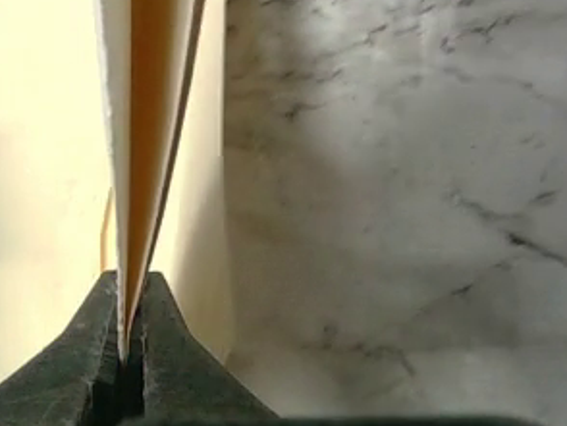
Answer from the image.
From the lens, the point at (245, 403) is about 3 inches away.
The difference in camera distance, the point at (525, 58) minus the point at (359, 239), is -1 inch.
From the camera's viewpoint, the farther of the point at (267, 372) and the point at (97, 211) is the point at (97, 211).
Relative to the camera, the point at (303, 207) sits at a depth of 7 inches.
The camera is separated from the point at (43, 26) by 10 inches.
